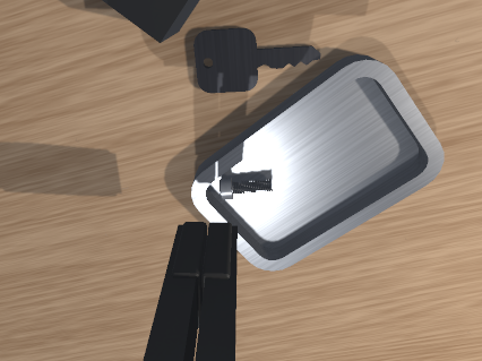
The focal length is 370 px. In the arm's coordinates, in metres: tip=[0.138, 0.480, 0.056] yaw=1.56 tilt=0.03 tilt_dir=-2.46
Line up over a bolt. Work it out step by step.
Bolt: pixel (241, 187)
Spot straight below the gripper: (217, 187)
Gap right in the image ≈ 0.011 m
Gap up in the image ≈ 0.004 m
Image right, in the arm's axes = (cos(yaw), sin(yaw)) = (cos(1.56), sin(1.56)) = (0.011, 1.000)
Image up, in the arm's axes = (-sin(yaw), cos(yaw)) = (-1.000, 0.011)
Move = gap right × image right + gap up × image up = 0.011 × (0.011, 1.000) + 0.004 × (-1.000, 0.011) = (-0.004, 0.011) m
New position = tip + move = (0.138, 0.480) + (-0.004, 0.011) = (0.134, 0.491) m
Length of the move = √((-0.004)² + 0.011²) = 0.012 m
Lined up before moving (within 0.02 m)? 0.012 < 0.02, so yes
